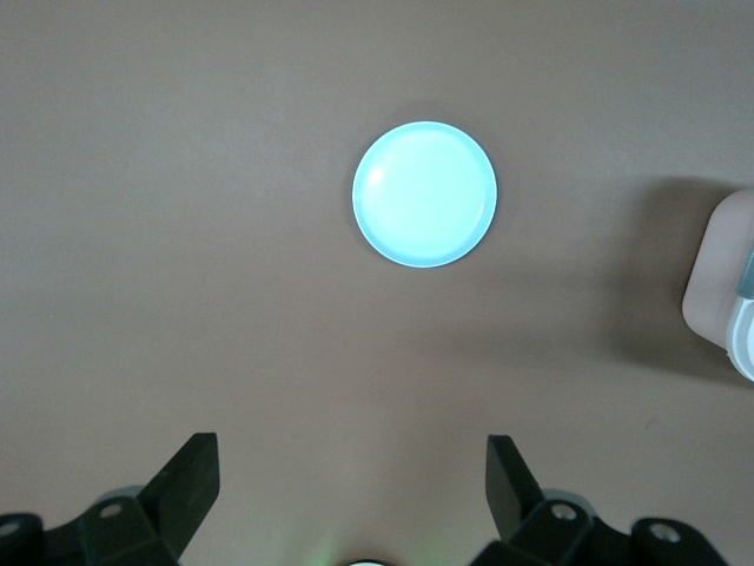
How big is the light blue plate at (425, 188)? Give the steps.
Real span: about 18.5 cm
Edges: (424, 122), (424, 267)
Span in pixels = 267 - 122 = 145 px
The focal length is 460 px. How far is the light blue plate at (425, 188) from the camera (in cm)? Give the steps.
Distance = focal length * real span / span in pixels = 460 * 18.5 / 145 = 58.7 cm
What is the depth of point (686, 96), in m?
0.568
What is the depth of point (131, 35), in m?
0.594
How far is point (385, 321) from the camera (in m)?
0.640
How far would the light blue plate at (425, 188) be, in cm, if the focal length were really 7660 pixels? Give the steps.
Distance = focal length * real span / span in pixels = 7660 * 18.5 / 145 = 977.3 cm
